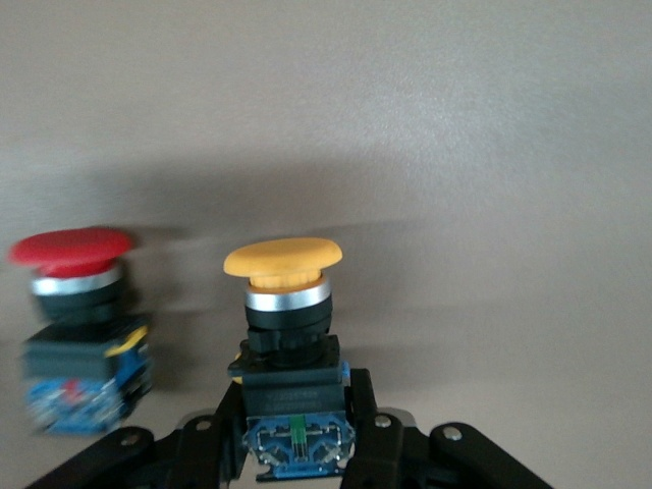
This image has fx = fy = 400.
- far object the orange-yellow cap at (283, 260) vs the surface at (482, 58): the surface at (482, 58)
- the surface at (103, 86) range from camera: 15.9 centimetres
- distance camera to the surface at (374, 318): 17.7 centimetres
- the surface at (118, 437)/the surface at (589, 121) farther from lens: the surface at (589, 121)
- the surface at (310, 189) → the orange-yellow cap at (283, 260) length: 5.3 centimetres
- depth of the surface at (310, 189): 16.7 centimetres
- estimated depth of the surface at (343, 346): 18.1 centimetres
